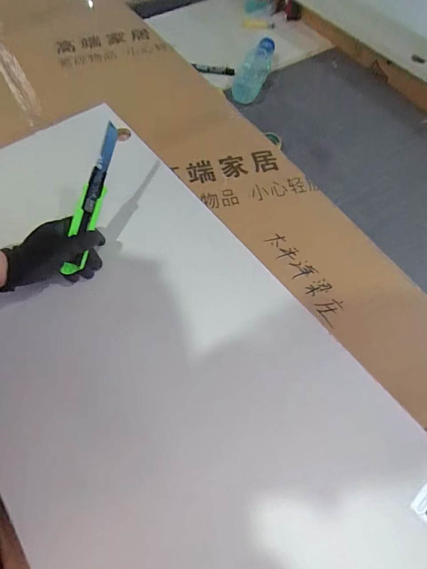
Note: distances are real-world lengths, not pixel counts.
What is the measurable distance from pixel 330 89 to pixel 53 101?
774 millimetres

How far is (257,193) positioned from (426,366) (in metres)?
0.350

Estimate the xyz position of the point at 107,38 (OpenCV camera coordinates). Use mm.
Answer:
(-256, -592, 816)

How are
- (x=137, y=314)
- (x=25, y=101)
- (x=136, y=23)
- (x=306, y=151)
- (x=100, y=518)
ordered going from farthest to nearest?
1. (x=25, y=101)
2. (x=136, y=23)
3. (x=306, y=151)
4. (x=137, y=314)
5. (x=100, y=518)

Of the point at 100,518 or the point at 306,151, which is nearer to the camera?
the point at 100,518

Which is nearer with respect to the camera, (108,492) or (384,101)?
(108,492)

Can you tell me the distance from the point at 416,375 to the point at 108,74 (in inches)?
34.92

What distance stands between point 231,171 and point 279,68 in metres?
0.356

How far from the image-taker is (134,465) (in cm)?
41.2

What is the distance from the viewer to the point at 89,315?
473 millimetres

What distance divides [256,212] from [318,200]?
0.107m

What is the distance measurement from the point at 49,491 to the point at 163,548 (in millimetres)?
146

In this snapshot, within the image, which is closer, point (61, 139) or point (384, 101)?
point (61, 139)

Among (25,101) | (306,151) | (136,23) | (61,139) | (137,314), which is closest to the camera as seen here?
(137,314)

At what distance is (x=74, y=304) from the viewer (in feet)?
1.543

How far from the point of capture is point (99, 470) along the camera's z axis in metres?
0.405

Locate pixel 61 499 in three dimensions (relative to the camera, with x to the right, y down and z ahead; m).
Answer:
(-0.174, 0.246, 0.388)

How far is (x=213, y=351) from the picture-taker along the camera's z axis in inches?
17.09

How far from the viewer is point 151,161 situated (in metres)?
0.582

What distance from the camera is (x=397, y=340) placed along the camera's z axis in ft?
1.476

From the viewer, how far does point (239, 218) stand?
0.551 m

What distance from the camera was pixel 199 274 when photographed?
48.6 cm

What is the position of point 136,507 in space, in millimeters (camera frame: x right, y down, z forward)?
(-91, 264, 401)
